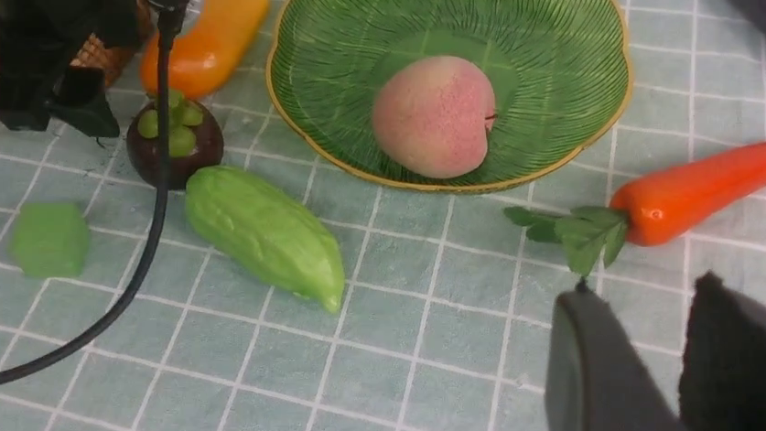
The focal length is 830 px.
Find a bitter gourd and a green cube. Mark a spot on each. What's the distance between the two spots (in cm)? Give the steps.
Bitter gourd: pixel (260, 227), depth ≈ 49.5 cm
Green cube: pixel (52, 234), depth ≈ 51.5 cm
Offset across the image ≈ 13.0 cm
Depth offset = 51.5 − 49.5 = 2.0 cm
Total distance = √(offset across the image² + depth offset²) = √(13.0² + 2.0²) = 13.2 cm
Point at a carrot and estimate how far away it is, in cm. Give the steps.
Position in the image: (666, 199)
Opposite edges: (658, 170), (676, 237)
Size in pixels = √((676 − 658)² + (237 − 170)²) = 69 px
Real size ≈ 4.0 cm
Depth = focal length × real size ÷ size in pixels = 830 × 4.0 ÷ 69 = 48.1 cm
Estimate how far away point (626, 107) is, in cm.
57.9
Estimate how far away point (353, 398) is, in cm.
46.9
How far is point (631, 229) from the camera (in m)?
0.497
